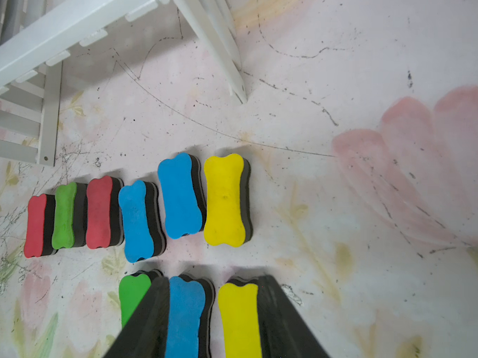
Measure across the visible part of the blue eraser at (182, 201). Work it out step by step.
True size ~ 6.9 cm
Edge pixels: (176, 155), (187, 234)
Size in the image = sqrt((187 - 176)**2 + (234 - 155)**2) = 80 px
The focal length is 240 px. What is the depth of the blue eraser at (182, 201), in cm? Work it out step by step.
Depth = focal length * true size / size in the image = 240 * 6.9 / 80 = 20.7 cm
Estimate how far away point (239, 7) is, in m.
0.26
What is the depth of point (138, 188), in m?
0.24
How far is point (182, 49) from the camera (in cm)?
28.0
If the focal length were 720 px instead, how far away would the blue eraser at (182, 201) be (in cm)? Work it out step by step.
Depth = focal length * true size / size in the image = 720 * 6.9 / 80 = 62.1 cm
